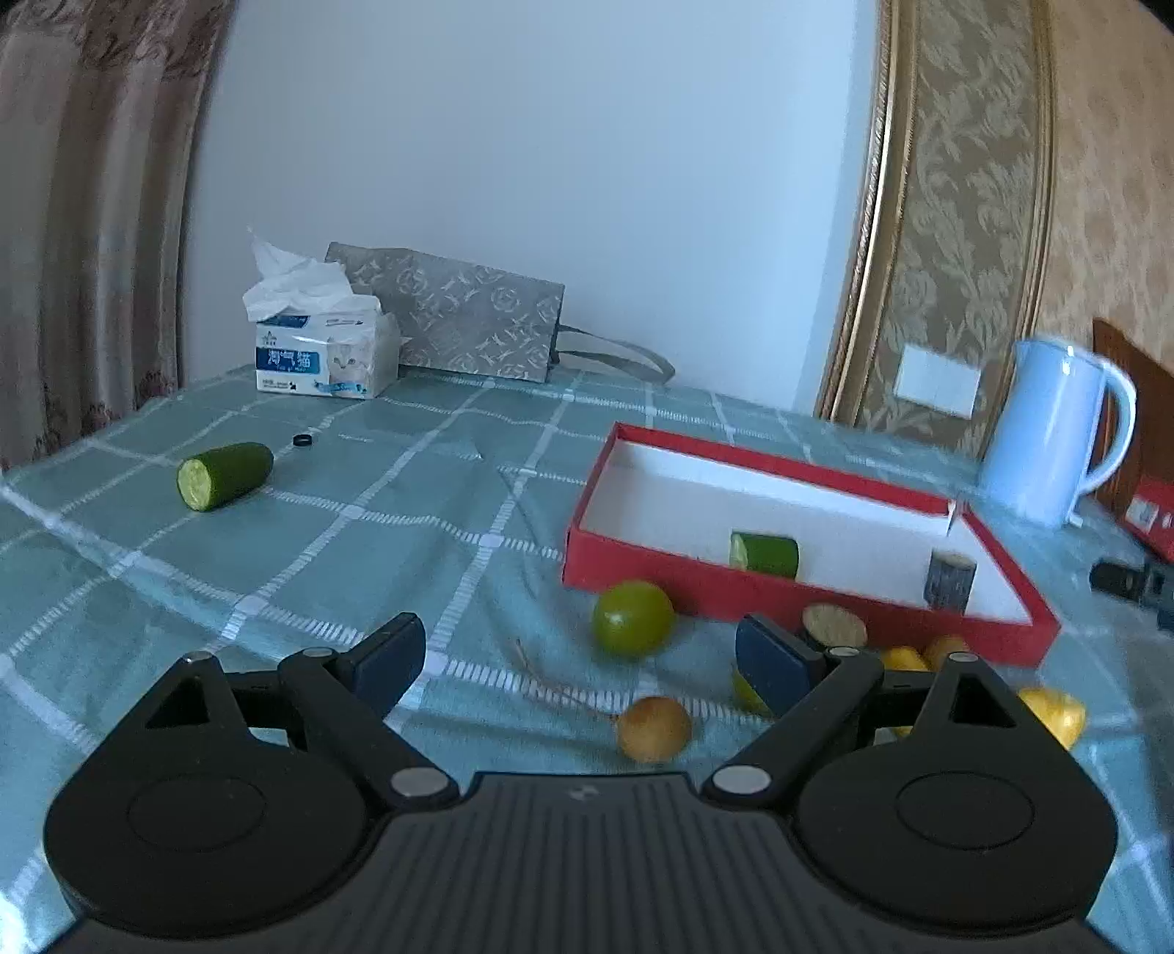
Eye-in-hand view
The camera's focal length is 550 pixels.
Operator: Looking at this image, is the round green fruit located at (x=632, y=618) too wide for a gripper whose fingers open to 2 cm?
Robot: yep
Operator: Horizontally in the photo, is the path from the grey bag located at (x=469, y=323) to the small dark stub located at (x=948, y=581) to the right or to the left?
Robot: right
Operator: Against the brownish round fruit located at (x=652, y=728), is the half cucumber located at (x=223, y=475) positioned right or left in this shot?
Robot: left
Operator: Which way must the round green fruit located at (x=632, y=618) move to reach the tissue pack located at (x=322, y=360), left or right?
Robot: left
Operator: Which side of the image should the red box located at (x=807, y=470) move toward to become horizontally centred?
Robot: left
Operator: Seen from the camera, does the tissue pack located at (x=322, y=360) have to move closer or farther to get over to the round green fruit located at (x=632, y=618)?
Robot: closer
